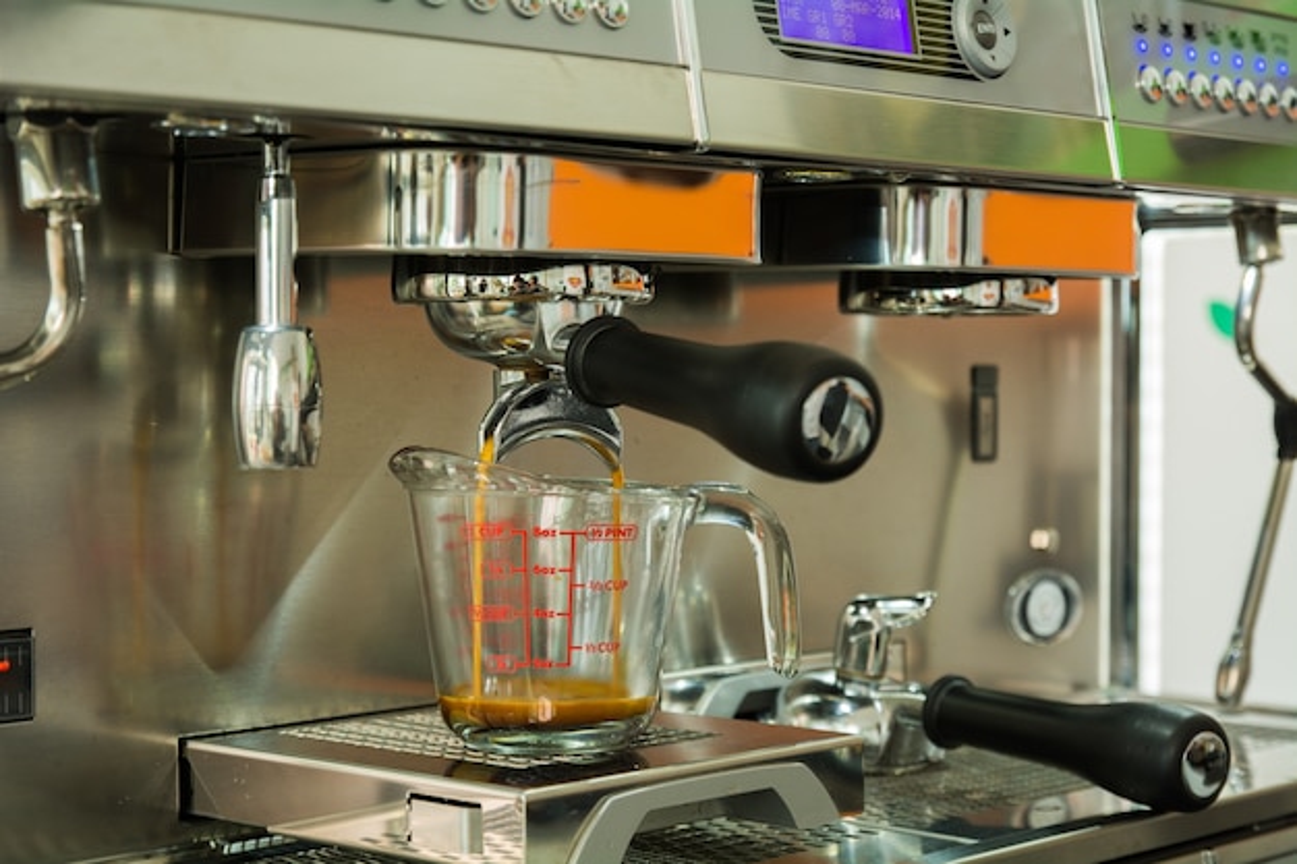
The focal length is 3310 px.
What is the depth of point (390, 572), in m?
1.118
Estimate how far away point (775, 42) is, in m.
1.011
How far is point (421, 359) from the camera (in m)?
1.130
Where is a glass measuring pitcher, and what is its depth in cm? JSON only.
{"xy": [566, 597], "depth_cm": 99.4}
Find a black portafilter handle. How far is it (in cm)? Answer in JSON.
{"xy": [738, 394], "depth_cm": 91.1}
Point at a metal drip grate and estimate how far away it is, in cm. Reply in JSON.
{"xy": [450, 744], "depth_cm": 102.6}
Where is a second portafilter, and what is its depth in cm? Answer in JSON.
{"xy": [643, 371], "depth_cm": 95.1}
